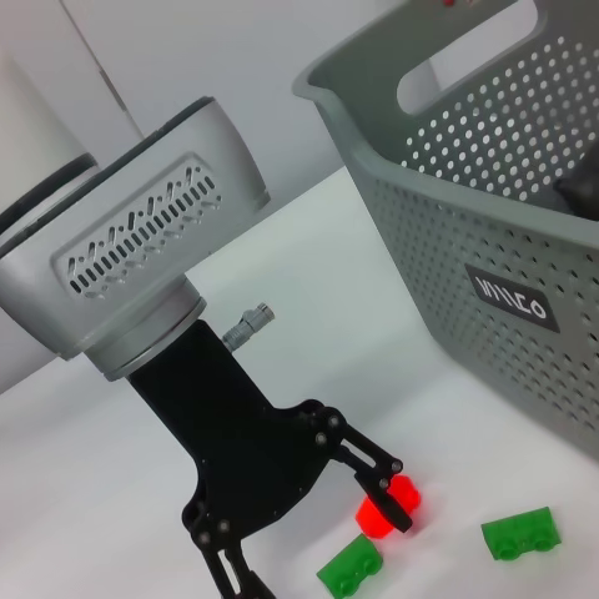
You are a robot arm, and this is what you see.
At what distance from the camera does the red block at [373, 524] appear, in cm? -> 39.3
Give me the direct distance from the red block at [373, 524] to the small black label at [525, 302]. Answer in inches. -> 5.7
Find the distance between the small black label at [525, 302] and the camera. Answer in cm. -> 32.4
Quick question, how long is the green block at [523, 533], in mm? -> 31
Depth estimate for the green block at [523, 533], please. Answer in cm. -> 34.6
